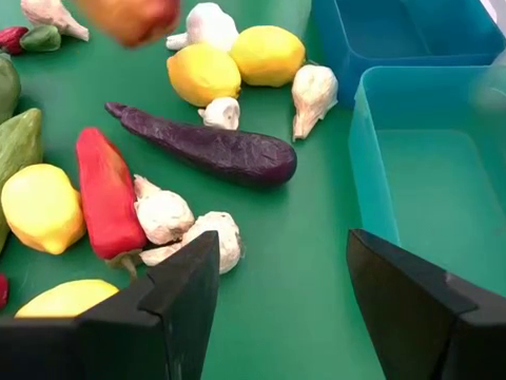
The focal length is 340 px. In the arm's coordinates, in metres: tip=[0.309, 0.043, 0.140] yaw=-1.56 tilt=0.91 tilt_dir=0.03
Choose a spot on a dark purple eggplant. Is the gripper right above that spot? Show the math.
Dark purple eggplant: pixel (251, 157)
Spot straight below the gripper: (266, 326)
Gap right in the picture ≈ -0.010 m
Gap up in the picture ≈ 0.112 m
Picture right, in the arm's axes = (cos(yaw), sin(yaw)) = (cos(-1.56), sin(-1.56)) = (0.011, -1.000)
Picture up, in the arm's axes = (-sin(yaw), cos(yaw)) = (1.000, 0.011)
Move = gap right · picture right + gap up · picture up = -0.010 · (0.011, -1.000) + 0.112 · (1.000, 0.011) = (0.112, 0.011) m
New position = tip + move = (0.309, 0.043) + (0.112, 0.011) = (0.421, 0.054) m
Distance to move = √(0.112² + 0.011²) = 0.113 m
Lined up (within 0.02 m)? 0.113 ≥ 0.02, so no
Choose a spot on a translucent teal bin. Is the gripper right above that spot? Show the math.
Translucent teal bin: pixel (469, 174)
Spot straight below the gripper: (266, 326)
Gap right in the picture ≈ 0.171 m
Gap up in the picture ≈ 0.117 m
Picture right, in the arm's axes = (cos(yaw), sin(yaw)) = (cos(-1.56), sin(-1.56)) = (0.011, -1.000)
Picture up, in the arm's axes = (-sin(yaw), cos(yaw)) = (1.000, 0.011)
Move = gap right · picture right + gap up · picture up = 0.171 · (0.011, -1.000) + 0.117 · (1.000, 0.011) = (0.119, -0.170) m
New position = tip + move = (0.309, 0.043) + (0.119, -0.170) = (0.428, -0.127) m
Distance to move = √(0.119² + (-0.170)²) = 0.208 m
Lined up (within 0.02 m)? 0.208 ≥ 0.02, so no
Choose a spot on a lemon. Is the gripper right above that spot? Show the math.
Lemon: pixel (203, 74)
Spot straight below the gripper: (266, 326)
Gap right in the picture ≈ -0.049 m
Gap up in the picture ≈ 0.191 m
Picture right, in the arm's axes = (cos(yaw), sin(yaw)) = (cos(-1.56), sin(-1.56)) = (0.011, -1.000)
Picture up, in the arm's axes = (-sin(yaw), cos(yaw)) = (1.000, 0.011)
Move = gap right · picture right + gap up · picture up = -0.049 · (0.011, -1.000) + 0.191 · (1.000, 0.011) = (0.190, 0.051) m
New position = tip + move = (0.309, 0.043) + (0.190, 0.051) = (0.499, 0.094) m
Distance to move = √(0.190² + 0.051²) = 0.197 m
Lined up (within 0.02 m)? 0.197 ≥ 0.02, so no
